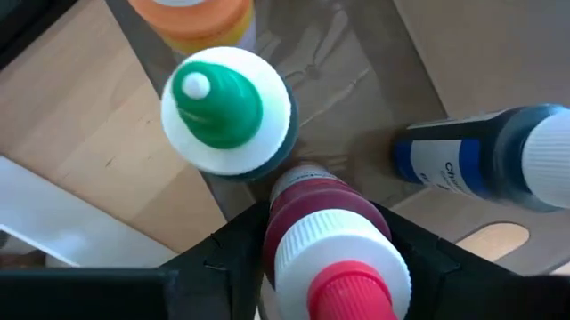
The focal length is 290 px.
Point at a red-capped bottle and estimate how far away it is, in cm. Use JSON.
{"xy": [331, 249], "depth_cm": 5.7}
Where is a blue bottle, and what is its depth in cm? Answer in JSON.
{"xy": [480, 164], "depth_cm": 9.5}
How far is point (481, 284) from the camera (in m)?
0.049
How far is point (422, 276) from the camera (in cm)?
6.4
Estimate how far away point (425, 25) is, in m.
0.163
